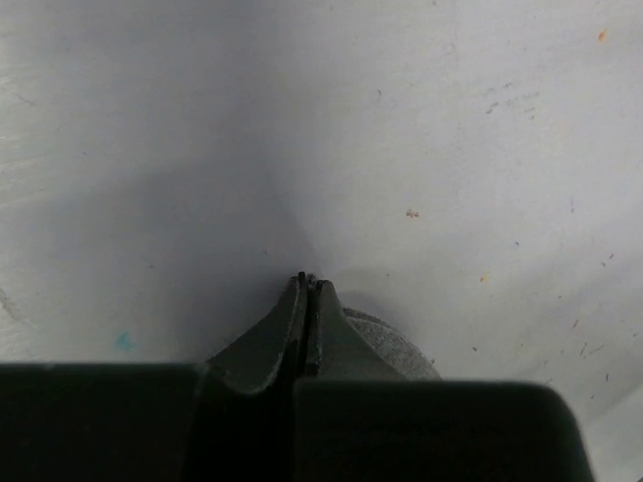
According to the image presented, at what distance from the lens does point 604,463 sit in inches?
13.81

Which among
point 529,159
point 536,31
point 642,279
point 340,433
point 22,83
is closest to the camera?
point 340,433

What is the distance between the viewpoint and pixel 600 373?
0.288 meters

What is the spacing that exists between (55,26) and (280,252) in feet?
0.271

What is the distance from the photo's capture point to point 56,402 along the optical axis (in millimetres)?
33

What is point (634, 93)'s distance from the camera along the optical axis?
0.647 ft

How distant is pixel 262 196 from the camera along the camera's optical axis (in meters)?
0.136

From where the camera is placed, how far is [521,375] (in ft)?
0.798

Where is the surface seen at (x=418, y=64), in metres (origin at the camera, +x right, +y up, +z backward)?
(0.031, 0.056, -0.142)

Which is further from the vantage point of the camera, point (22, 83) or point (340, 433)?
point (22, 83)

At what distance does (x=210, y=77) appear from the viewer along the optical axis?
0.117 m

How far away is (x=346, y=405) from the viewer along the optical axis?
32 millimetres

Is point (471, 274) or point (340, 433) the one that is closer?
point (340, 433)

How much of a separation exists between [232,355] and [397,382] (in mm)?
57

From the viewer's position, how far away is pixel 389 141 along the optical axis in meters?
0.149

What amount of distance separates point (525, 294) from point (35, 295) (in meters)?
0.199

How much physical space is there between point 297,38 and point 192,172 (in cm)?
4.6

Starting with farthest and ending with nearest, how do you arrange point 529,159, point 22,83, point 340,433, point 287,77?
point 529,159
point 287,77
point 22,83
point 340,433

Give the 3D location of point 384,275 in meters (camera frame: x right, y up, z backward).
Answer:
(0.024, -0.013, -0.170)

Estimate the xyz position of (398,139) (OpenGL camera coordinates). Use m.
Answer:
(0.026, 0.034, -0.150)

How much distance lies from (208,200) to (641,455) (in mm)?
445

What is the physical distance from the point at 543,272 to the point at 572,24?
11.0 centimetres

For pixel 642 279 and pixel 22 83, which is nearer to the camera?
pixel 22 83
